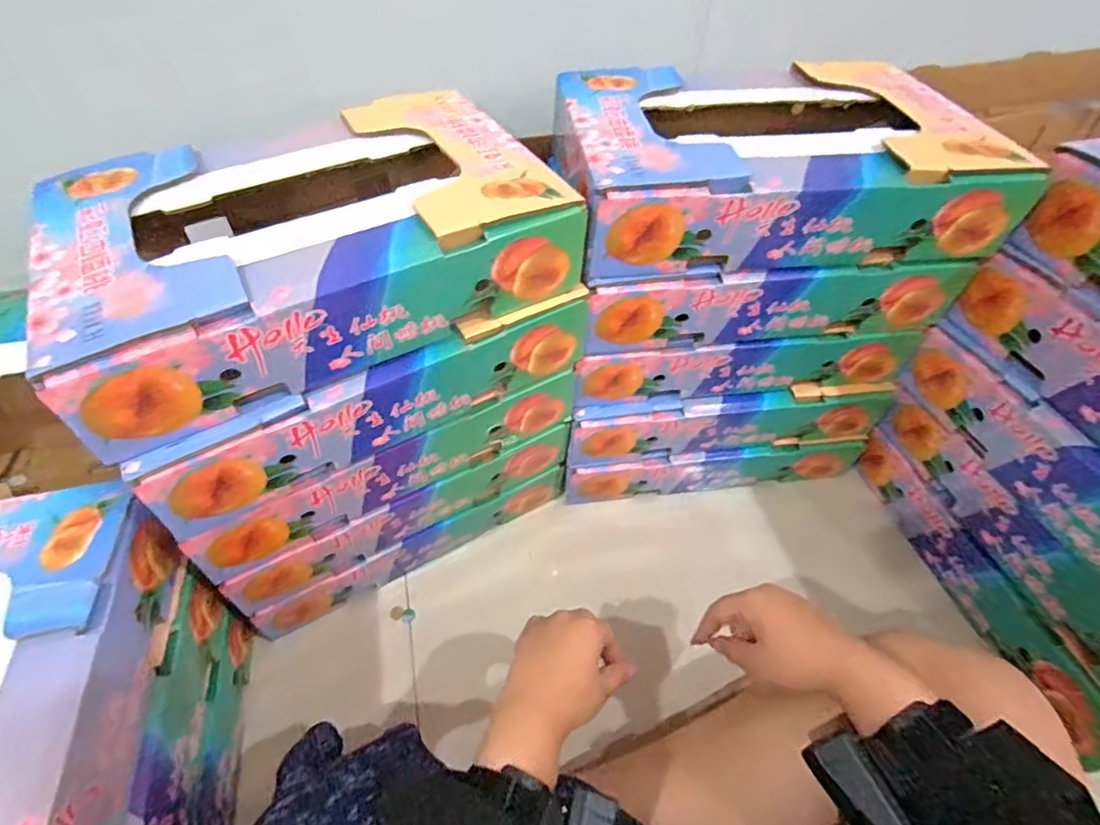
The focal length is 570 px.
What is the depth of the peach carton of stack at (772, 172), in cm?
59.1
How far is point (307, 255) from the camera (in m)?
0.443
